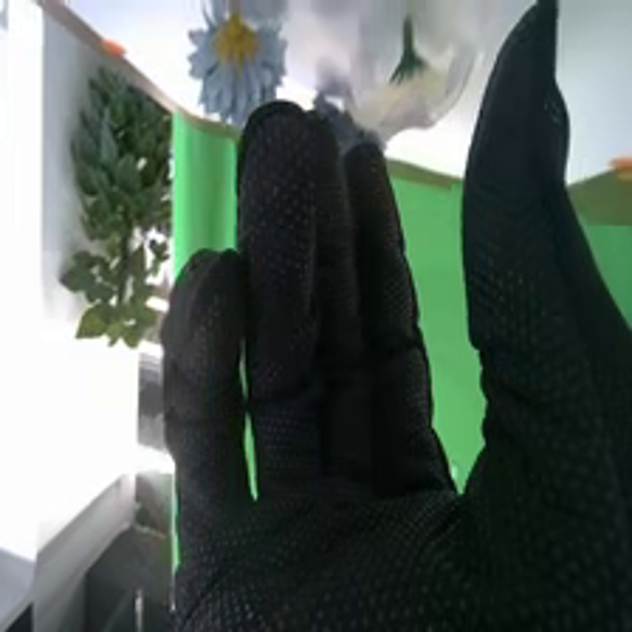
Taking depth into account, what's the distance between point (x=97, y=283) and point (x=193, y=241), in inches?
52.4 in
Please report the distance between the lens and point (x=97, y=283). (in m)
1.980 m
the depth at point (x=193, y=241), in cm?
106.7 cm
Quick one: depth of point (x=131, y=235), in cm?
209.2 cm
